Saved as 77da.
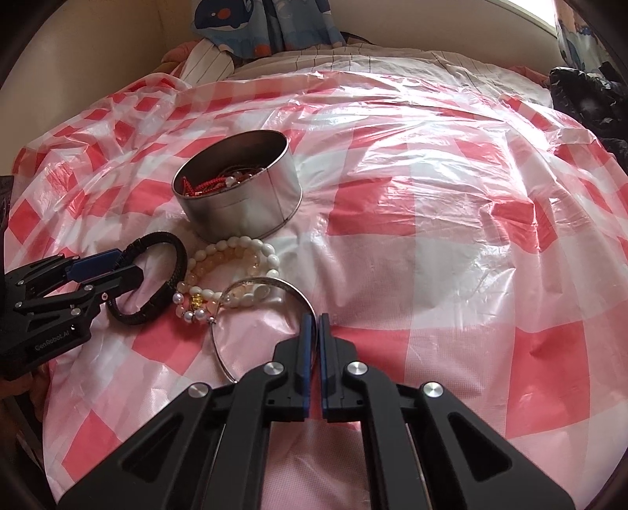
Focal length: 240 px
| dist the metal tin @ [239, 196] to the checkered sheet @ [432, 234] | 4.7 inches. |
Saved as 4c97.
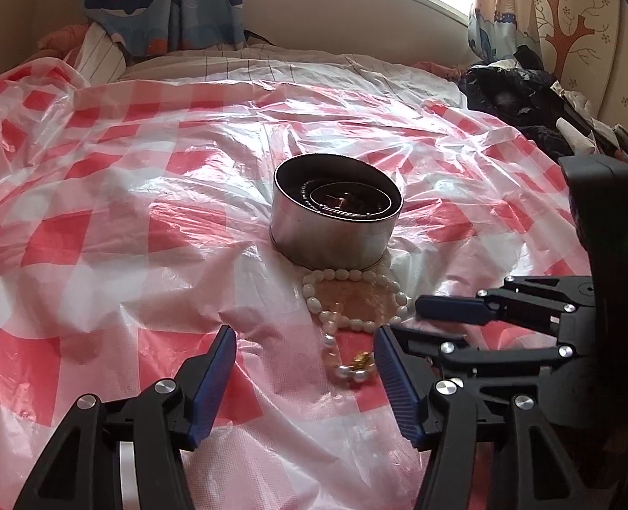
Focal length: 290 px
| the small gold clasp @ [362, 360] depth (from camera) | 5.9 inches. |
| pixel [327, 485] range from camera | 3.7 inches. |
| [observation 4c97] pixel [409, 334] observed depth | 5.7 inches. |
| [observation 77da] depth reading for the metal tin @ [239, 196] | 5.6 inches. |
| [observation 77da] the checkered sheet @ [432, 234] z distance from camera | 5.2 inches. |
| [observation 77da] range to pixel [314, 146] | 9.0 inches. |
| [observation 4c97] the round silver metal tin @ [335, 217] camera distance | 6.9 inches. |
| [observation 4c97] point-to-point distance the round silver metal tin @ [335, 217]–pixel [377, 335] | 3.2 inches. |
